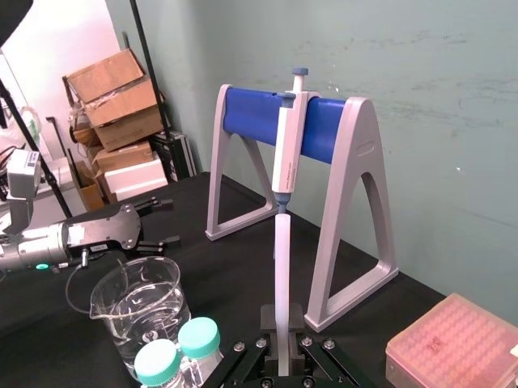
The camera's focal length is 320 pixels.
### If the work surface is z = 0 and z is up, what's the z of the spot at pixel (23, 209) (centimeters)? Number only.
19.3

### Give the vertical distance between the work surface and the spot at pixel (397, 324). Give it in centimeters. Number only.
0.0

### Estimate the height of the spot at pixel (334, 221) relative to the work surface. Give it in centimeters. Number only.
14.8

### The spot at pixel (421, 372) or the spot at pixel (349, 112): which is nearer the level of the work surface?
spot at pixel (421, 372)

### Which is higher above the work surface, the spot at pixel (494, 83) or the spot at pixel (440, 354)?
spot at pixel (494, 83)

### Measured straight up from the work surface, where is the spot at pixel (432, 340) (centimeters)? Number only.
5.1

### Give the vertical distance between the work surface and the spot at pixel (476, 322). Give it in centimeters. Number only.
5.2

